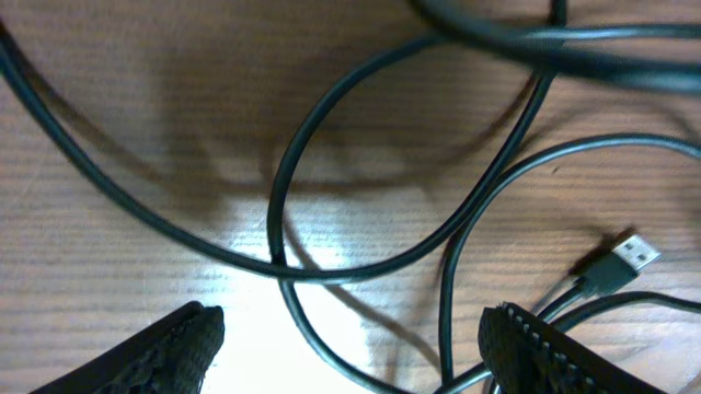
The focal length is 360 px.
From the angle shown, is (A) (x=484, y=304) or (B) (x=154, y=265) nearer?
(B) (x=154, y=265)

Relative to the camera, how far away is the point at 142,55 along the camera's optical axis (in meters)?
0.105

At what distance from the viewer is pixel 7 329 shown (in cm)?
11.7

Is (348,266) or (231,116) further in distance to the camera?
(348,266)

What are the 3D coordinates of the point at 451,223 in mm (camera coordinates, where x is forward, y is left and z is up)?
(137, -38, -10)

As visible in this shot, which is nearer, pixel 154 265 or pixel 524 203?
pixel 154 265

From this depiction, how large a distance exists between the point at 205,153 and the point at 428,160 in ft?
0.252

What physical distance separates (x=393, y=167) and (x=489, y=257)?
5.7 centimetres

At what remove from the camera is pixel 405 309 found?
14.5 centimetres

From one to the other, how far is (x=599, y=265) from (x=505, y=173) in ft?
0.214

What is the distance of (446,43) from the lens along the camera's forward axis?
12.0 centimetres

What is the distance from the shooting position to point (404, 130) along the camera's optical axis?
4.95 inches

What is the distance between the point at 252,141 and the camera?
117 millimetres

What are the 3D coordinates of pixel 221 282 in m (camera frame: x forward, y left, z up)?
(0.127, 0.047, -0.031)

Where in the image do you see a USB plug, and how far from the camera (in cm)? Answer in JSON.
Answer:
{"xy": [633, 254], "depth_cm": 16.0}

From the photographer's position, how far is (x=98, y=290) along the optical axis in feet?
0.393

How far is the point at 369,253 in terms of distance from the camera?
0.444 feet
